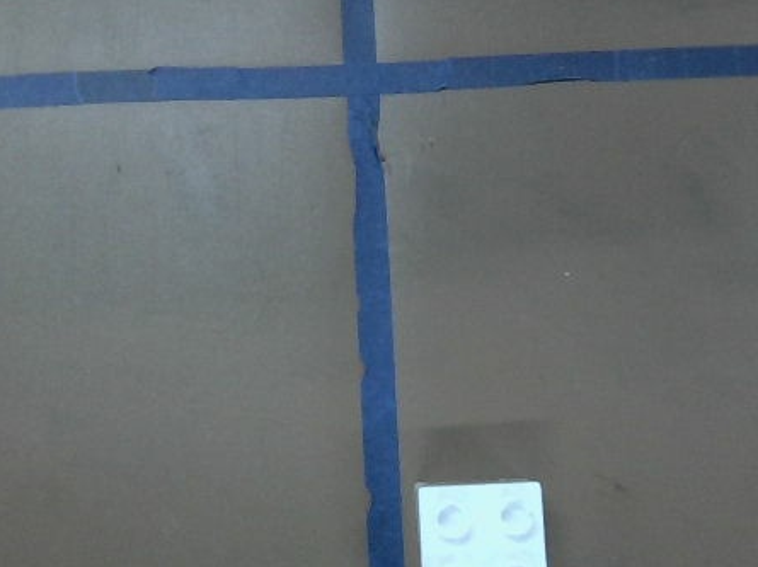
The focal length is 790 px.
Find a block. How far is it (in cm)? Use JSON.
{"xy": [481, 530], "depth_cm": 20.2}
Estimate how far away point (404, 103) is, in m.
0.236
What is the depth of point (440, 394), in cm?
22.5
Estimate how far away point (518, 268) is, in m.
0.230
